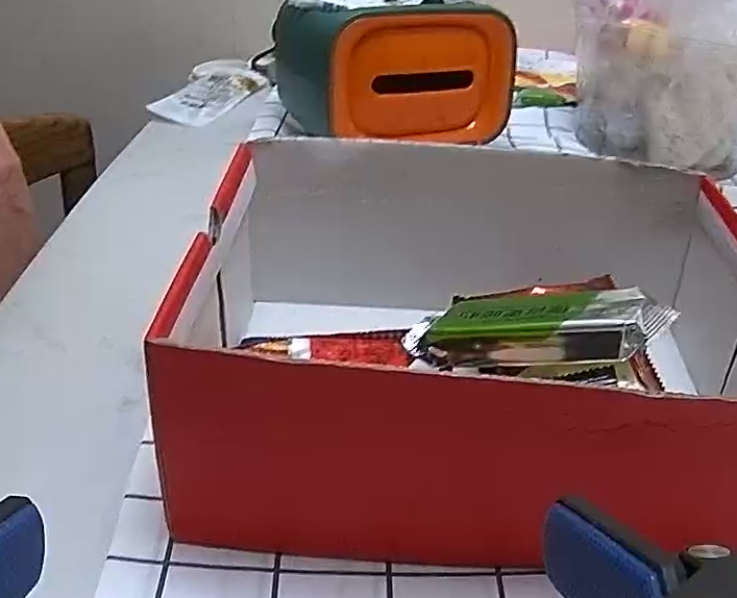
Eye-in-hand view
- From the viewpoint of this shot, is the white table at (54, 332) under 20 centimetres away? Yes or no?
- no
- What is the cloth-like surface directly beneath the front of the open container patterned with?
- It is white with a grid of dark lines.
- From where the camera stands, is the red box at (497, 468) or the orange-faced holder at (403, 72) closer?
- the red box
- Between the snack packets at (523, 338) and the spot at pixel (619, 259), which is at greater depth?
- the spot at pixel (619, 259)
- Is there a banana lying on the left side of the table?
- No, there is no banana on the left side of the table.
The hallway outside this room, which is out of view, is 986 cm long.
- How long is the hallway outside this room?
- The hallway is 986 cm long.
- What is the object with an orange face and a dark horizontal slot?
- It is a green holder or box with a rounded orange end that has a slot in it.
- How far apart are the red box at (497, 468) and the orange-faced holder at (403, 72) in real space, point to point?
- around 45.1 centimetres
